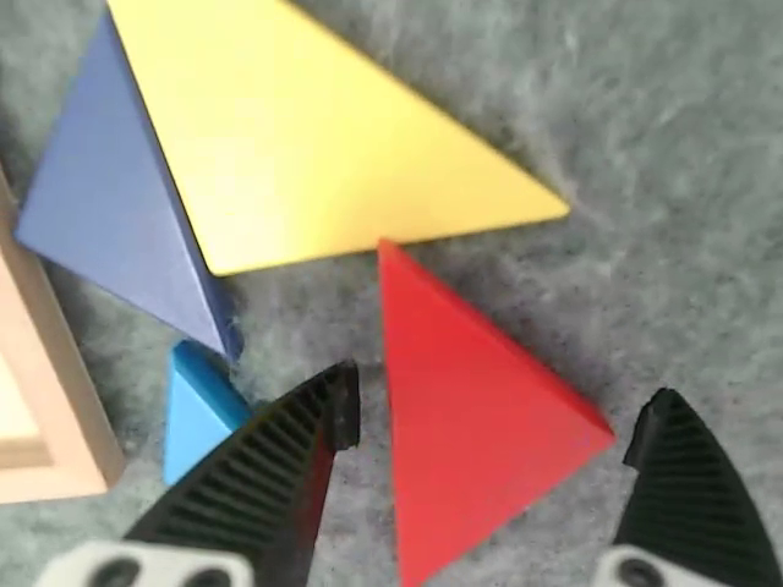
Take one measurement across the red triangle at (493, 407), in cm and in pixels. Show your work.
Physical size: about 4.8 cm
Edge pixels: (389, 414), (590, 401)
Size in pixels = sqrt((590 - 389)^2 + (414 - 401)^2) = 201 px
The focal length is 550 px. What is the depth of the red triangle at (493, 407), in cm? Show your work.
Depth = focal length * physical size / size in pixels = 550 * 4.8 / 201 = 13.1 cm
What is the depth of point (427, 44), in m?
0.105
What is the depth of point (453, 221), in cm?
11.1
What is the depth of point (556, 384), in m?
0.126
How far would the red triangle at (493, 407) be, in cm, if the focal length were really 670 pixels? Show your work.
Depth = focal length * physical size / size in pixels = 670 * 4.8 / 201 = 16.0 cm
